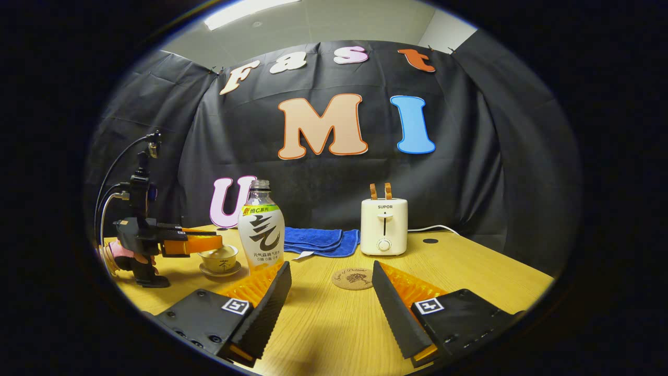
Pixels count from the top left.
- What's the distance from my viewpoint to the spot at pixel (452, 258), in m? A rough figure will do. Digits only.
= 0.31
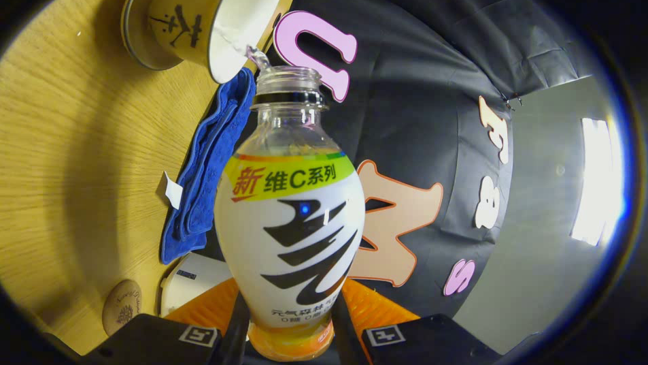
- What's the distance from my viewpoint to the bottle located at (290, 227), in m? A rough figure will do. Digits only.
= 0.06
